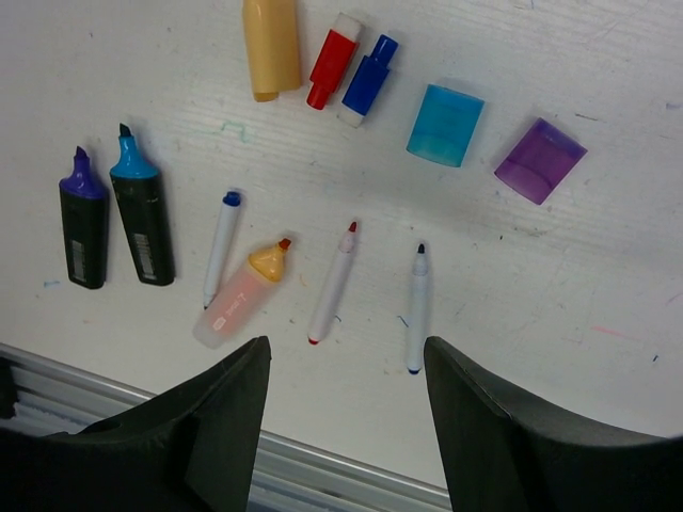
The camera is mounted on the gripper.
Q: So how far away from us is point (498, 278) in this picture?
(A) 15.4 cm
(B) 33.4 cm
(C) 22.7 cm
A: C
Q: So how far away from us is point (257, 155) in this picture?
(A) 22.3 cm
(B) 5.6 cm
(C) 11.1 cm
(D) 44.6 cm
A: A
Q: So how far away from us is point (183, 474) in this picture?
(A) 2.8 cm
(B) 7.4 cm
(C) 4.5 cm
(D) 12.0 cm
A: B
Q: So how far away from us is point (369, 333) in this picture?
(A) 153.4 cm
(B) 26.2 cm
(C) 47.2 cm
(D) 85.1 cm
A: B
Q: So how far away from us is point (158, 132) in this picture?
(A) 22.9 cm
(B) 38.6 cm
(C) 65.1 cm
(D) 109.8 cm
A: A
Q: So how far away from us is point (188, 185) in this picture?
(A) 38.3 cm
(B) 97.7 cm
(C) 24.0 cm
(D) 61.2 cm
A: C
